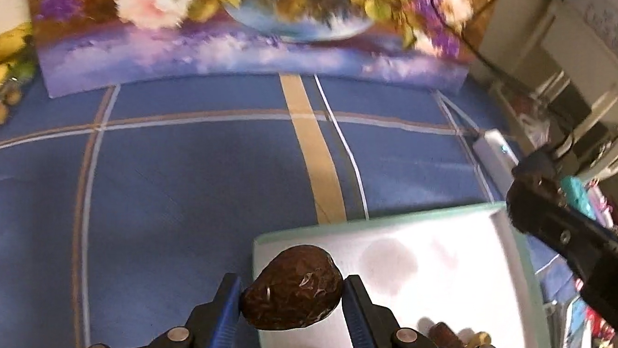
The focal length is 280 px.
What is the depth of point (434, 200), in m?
0.261
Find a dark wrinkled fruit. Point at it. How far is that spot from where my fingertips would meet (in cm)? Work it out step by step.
Where the fingertips would meet: pixel (287, 279), depth ~ 13.1 cm
Dark wrinkled fruit: pixel (291, 288), depth ~ 10.6 cm
Forward = object depth - fingertip depth = 10.6 - 13.1 = -2.5 cm
Right of the fingertips ~ 0.2 cm
Down from the fingertips ~ -0.3 cm
Straight-line distance = sqrt(forward**2 + right**2 + down**2) = sqrt((-2.5)**2 + 0.2**2 + (-0.3)**2) = 2.5 cm
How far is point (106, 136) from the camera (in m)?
0.225
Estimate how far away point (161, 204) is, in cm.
20.7
